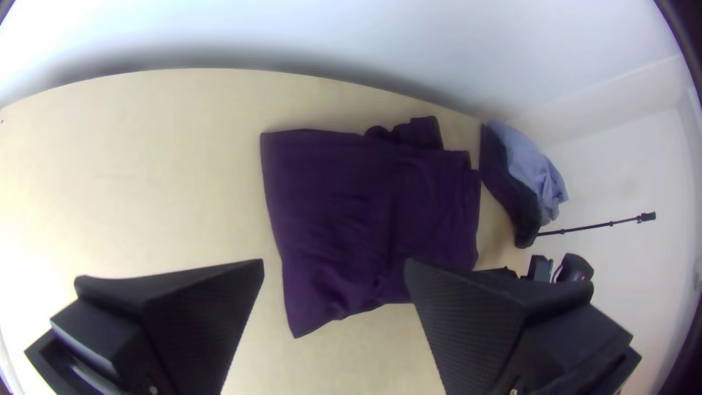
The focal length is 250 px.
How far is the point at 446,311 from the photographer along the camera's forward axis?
72 millimetres

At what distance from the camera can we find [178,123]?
244mm

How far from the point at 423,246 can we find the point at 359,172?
13.1 centimetres

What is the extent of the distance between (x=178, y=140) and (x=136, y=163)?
0.058 meters

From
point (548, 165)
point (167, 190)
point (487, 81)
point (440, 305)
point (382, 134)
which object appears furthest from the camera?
point (487, 81)

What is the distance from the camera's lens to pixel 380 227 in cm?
28.0

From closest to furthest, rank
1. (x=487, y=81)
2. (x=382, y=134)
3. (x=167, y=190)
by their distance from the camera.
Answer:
(x=167, y=190) < (x=382, y=134) < (x=487, y=81)

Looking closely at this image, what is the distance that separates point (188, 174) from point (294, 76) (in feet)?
0.656

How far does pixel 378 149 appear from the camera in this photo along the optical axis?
0.299 m

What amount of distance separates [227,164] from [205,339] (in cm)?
23.7

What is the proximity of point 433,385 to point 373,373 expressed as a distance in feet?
0.547

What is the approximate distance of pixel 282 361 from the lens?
0.253 meters

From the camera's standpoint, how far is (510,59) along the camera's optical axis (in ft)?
1.399

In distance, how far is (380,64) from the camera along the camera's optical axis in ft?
1.505

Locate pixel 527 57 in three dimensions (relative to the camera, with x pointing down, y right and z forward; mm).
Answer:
(-361, 483, 407)

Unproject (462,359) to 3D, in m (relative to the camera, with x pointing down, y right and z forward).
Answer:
(0.050, 0.041, 0.061)

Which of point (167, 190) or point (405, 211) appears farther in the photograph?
point (405, 211)

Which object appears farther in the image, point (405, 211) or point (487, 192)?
point (487, 192)

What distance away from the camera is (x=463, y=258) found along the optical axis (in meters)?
0.354

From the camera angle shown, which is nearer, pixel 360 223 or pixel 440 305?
pixel 440 305

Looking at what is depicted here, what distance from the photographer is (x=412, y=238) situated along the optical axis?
0.998 ft

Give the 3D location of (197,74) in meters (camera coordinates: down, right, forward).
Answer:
(-0.165, -0.175, 0.262)

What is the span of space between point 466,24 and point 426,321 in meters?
0.503
